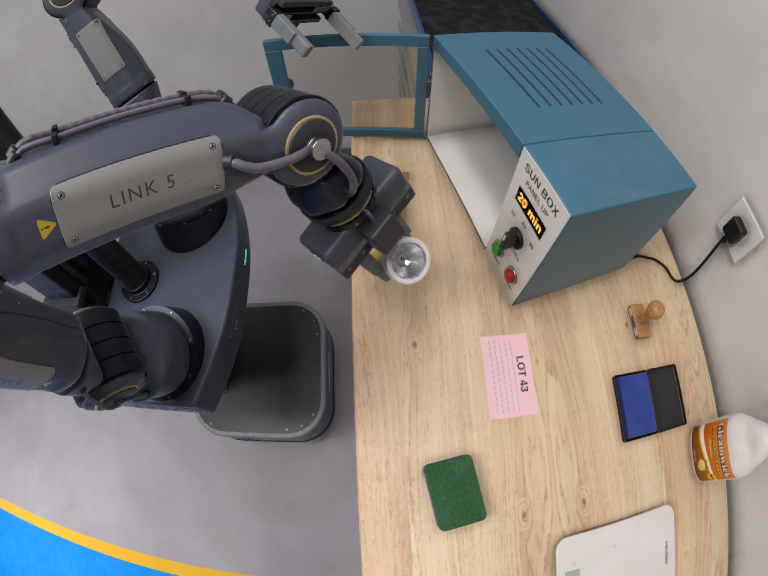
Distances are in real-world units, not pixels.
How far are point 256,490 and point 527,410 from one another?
1.17 m

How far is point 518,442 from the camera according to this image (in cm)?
48.7

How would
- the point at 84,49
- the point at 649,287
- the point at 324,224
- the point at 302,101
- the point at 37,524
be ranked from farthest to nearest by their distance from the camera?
the point at 37,524, the point at 649,287, the point at 84,49, the point at 324,224, the point at 302,101

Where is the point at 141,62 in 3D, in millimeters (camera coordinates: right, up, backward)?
(-398, 370, -452)

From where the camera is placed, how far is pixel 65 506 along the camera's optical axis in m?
1.13

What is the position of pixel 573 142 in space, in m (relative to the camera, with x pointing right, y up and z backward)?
(0.237, 0.182, -0.407)

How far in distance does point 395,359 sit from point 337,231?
0.888 ft

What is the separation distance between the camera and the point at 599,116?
1.426 ft

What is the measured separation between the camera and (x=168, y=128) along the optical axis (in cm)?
17.5

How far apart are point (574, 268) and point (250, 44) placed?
1.46m

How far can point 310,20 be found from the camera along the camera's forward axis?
486mm

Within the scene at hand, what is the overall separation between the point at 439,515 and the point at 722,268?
2.079 ft

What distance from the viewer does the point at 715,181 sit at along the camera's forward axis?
479 millimetres

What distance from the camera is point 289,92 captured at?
0.743 feet

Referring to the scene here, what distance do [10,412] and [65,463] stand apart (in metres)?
0.60

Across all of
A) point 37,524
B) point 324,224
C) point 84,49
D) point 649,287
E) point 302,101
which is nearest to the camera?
point 302,101

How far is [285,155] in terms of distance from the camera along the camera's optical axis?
227mm

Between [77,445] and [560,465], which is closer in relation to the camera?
[560,465]

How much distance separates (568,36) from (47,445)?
278.7cm

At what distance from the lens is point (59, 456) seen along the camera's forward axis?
1.23 metres

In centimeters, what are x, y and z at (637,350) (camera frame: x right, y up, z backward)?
(43.1, -10.6, -53.7)

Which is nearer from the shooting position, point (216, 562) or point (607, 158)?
point (607, 158)

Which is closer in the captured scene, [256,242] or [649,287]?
[649,287]
